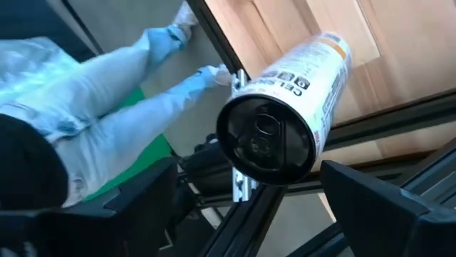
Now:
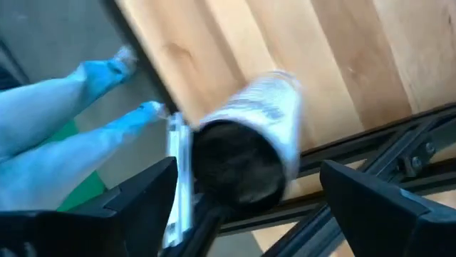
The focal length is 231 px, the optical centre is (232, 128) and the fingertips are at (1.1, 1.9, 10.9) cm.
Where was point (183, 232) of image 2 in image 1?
[252, 189]
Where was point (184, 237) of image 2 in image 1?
[251, 195]
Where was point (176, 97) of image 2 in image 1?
[239, 54]
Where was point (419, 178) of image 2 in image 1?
out of view
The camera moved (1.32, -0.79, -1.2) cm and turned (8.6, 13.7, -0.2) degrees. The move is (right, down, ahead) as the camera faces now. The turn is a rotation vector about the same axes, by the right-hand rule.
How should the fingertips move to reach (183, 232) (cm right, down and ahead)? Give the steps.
Same point in image 1: (252, 189)
Lens distortion: small, but the shift is too small to rely on once the turn is undone
Depth by eye ~ 22.6 cm
Right of the camera = (x - centre x) * depth / focal length = (183 - 232) * 22.6 / 231 = -4.8 cm
Down from the camera = (y - centre y) * depth / focal length = (232 - 128) * 22.6 / 231 = 10.2 cm
From the fingertips = (right, down, depth) - fingertips = (-4.8, 10.2, 22.6) - (1.1, 1.9, 10.9) = (-5.9, 8.3, 11.7) cm
Between the fingers? no
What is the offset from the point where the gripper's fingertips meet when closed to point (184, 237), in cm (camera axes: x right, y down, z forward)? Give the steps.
Same point in image 1: (251, 195)
Lens distortion: small, but the shift is too small to rely on once the turn is undone
Depth by eye ~ 22.3 cm
Right of the camera = (x - centre x) * depth / focal length = (184 - 232) * 22.3 / 231 = -4.6 cm
Down from the camera = (y - centre y) * depth / focal length = (237 - 128) * 22.3 / 231 = 10.5 cm
From the fingertips = (right, down, depth) - fingertips = (-4.6, 10.5, 22.3) - (1.1, 1.9, 10.9) = (-5.7, 8.6, 11.4) cm
Between the fingers? no
